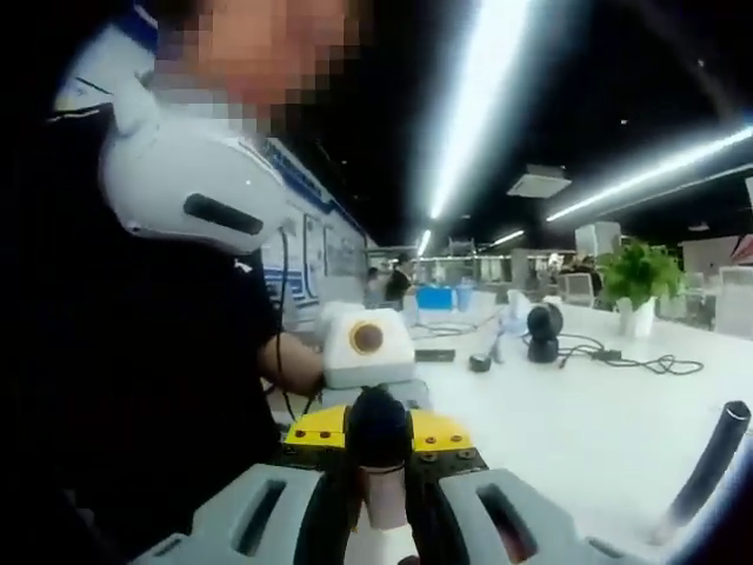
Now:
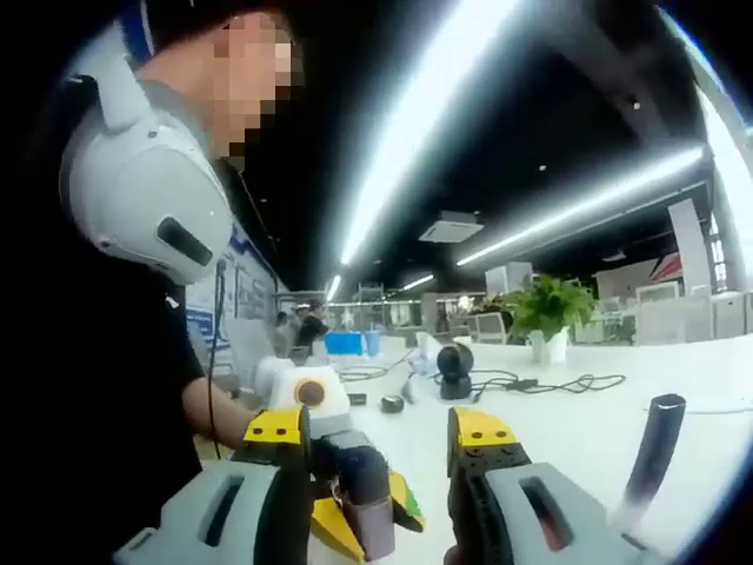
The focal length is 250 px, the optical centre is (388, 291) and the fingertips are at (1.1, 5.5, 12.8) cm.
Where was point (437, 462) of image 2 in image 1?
[515, 428]
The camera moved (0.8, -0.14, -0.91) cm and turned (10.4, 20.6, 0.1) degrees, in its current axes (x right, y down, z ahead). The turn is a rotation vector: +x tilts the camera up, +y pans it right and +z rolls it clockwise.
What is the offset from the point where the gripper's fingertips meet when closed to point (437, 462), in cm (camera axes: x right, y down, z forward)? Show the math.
In image 1: (515, 428)
Lens distortion: too large to triangulate
Depth ≈ 28.0 cm
Right of the camera ≈ 6.7 cm
Down from the camera ≈ 23.4 cm
Offset = (right, down, depth) - fingertips = (6.7, 23.4, 28.0) - (1.1, 5.5, 12.8) = (5.6, 17.9, 15.2) cm
Between the fingers? no
